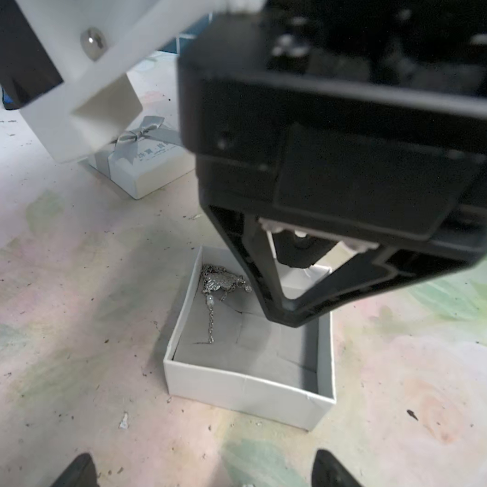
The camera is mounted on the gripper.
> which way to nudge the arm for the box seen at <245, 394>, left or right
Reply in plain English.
For alignment with the box seen at <245, 394>, the direction of travel is right.
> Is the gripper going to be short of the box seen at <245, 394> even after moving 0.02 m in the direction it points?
yes
